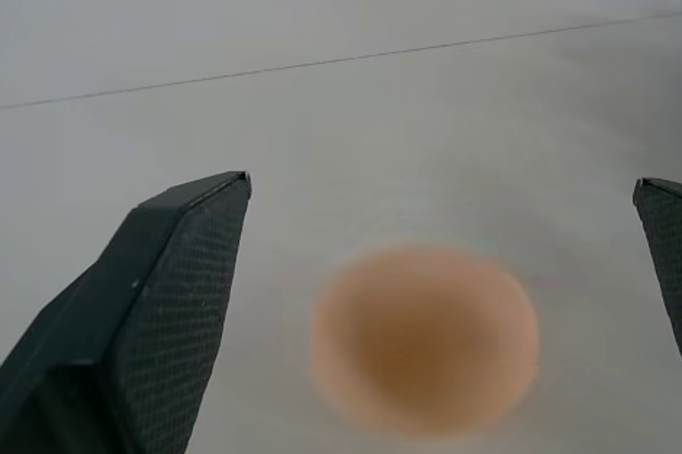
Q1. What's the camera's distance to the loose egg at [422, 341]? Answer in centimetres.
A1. 12.6 cm

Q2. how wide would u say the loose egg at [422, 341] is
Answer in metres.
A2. 0.050 m

